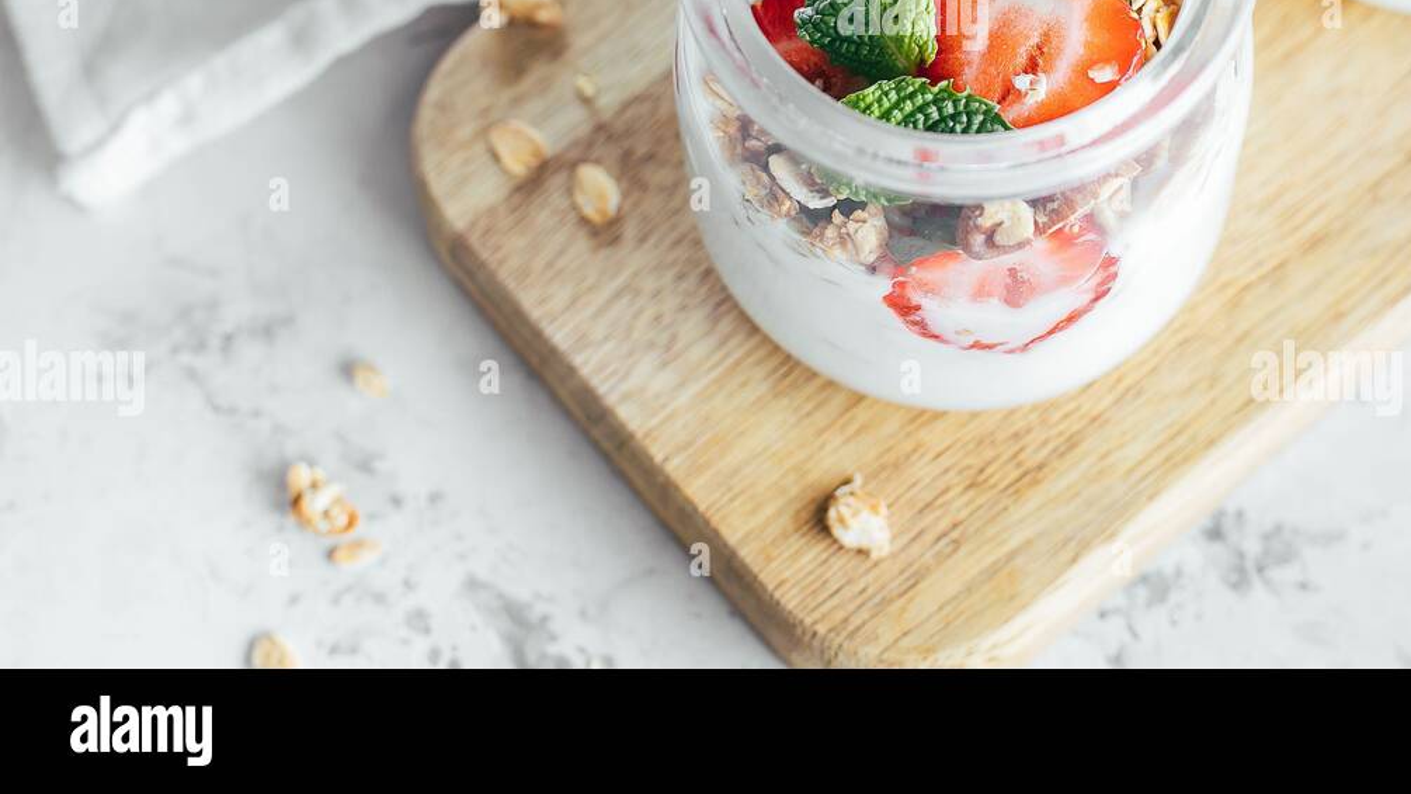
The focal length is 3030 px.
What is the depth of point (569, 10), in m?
0.453
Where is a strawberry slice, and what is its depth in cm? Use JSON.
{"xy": [1005, 293], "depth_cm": 38.6}
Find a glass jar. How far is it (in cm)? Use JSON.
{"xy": [954, 193], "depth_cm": 36.8}
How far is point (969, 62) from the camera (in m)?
0.383
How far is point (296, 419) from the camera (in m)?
0.458
